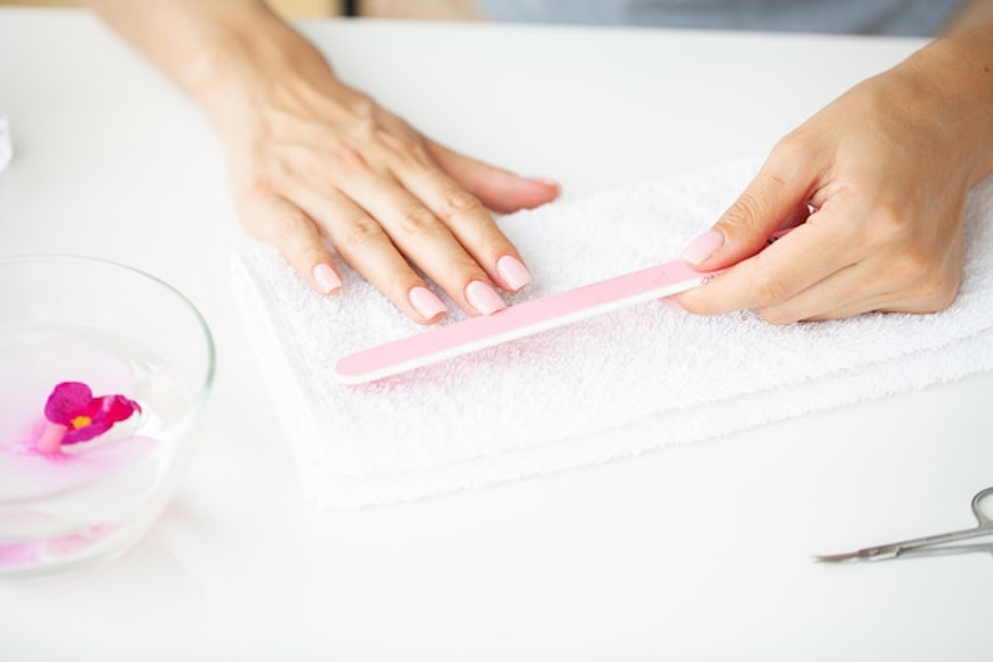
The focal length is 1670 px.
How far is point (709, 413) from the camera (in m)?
0.54
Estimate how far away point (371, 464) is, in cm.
51.0
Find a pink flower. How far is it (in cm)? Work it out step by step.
Location: (81, 415)
Endpoints: (42, 434), (135, 402)
Size in pixels = √((135 - 42)² + (434 - 402)²) = 98 px
Actual size ≈ 2.9 cm
Depth = focal length × actual size / size in pixels = 1670 × 2.9 / 98 = 49.4 cm
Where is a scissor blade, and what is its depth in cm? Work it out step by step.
Location: (862, 554)
Endpoints: (814, 559), (898, 551)
Size in pixels = √((898 - 814)² + (559 - 551)²) = 84 px
Actual size ≈ 2.6 cm
Depth = focal length × actual size / size in pixels = 1670 × 2.6 / 84 = 51.7 cm
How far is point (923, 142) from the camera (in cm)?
58.9
